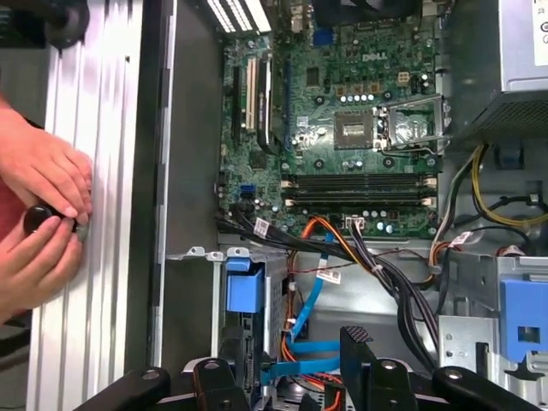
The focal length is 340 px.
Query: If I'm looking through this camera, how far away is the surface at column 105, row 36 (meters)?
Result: 0.501 m
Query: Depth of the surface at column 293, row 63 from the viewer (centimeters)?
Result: 40.7 cm
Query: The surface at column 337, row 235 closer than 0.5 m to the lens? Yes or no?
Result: Yes
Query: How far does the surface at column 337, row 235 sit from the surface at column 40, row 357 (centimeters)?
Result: 46.5 cm
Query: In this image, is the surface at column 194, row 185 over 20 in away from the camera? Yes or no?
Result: No
